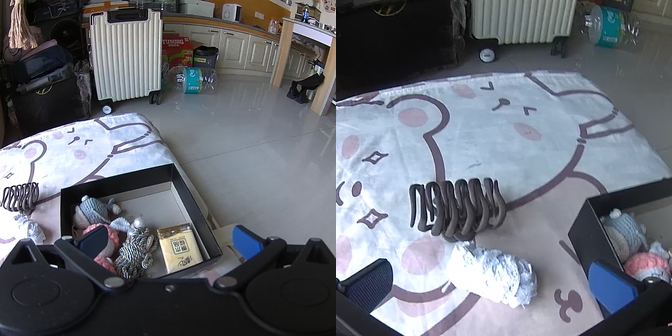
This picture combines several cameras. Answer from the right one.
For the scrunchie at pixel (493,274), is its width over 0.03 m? yes
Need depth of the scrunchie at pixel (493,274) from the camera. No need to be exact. 0.26 m
